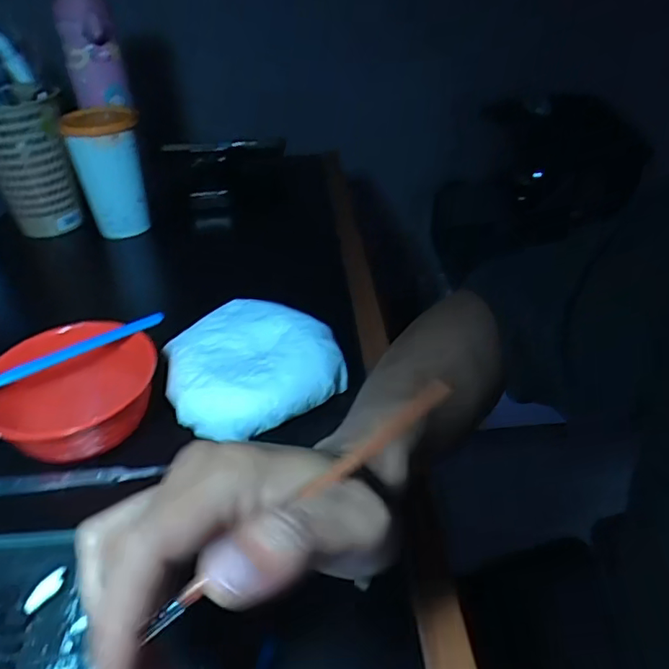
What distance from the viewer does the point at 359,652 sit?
27.2 cm

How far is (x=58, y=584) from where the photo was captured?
0.294 meters

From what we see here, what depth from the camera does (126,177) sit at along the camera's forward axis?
591 millimetres

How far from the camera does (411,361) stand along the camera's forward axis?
0.346 m

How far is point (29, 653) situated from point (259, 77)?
0.923 m

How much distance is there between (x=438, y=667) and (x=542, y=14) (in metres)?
0.886

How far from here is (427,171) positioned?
109.4 centimetres

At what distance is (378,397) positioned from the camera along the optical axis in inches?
12.53

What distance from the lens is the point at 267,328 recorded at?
0.422 meters

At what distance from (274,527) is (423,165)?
3.267 ft

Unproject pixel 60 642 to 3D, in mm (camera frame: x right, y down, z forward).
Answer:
(-135, 152, 274)

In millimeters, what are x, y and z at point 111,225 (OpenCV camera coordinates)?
(-248, -121, 616)

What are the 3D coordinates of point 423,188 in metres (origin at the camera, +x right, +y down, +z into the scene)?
(0.177, -0.290, 1.104)

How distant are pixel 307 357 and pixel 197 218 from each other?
335 mm

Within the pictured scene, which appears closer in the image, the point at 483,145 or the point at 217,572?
the point at 217,572

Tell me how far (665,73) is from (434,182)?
16.77 inches

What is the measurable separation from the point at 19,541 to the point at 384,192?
905 mm

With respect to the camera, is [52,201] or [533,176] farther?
[533,176]

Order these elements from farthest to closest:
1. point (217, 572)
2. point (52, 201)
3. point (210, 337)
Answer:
point (52, 201) > point (210, 337) > point (217, 572)

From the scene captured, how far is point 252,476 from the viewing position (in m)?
0.201

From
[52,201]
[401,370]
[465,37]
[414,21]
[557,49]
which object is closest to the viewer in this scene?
[401,370]

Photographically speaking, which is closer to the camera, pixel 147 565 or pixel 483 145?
pixel 147 565

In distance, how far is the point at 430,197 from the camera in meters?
1.118
